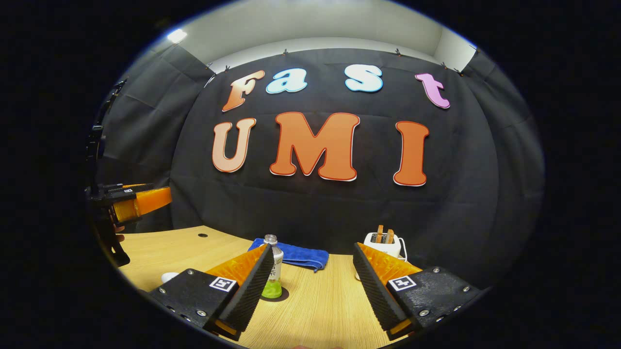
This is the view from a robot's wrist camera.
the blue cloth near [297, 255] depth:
53.1 cm.
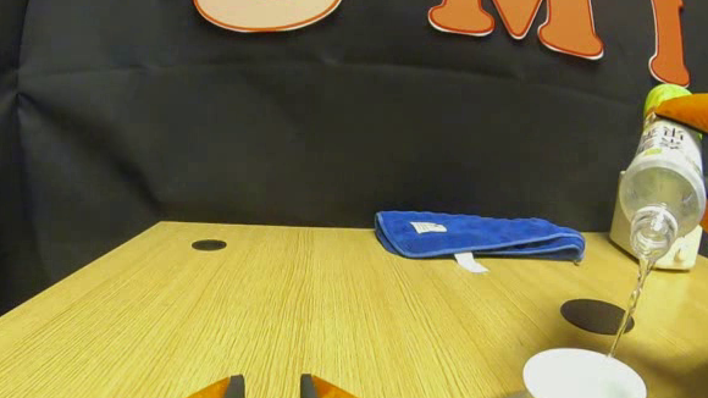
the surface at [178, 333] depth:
30.5 cm.
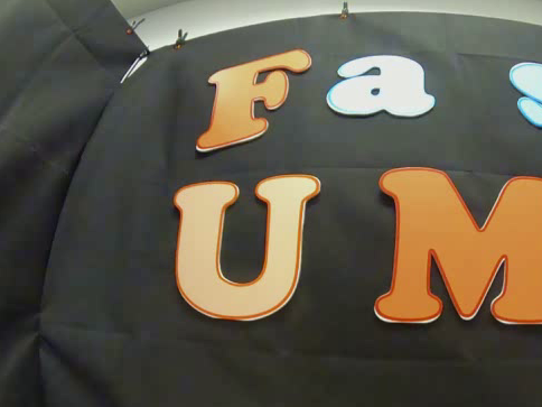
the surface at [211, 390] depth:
61.3 cm.
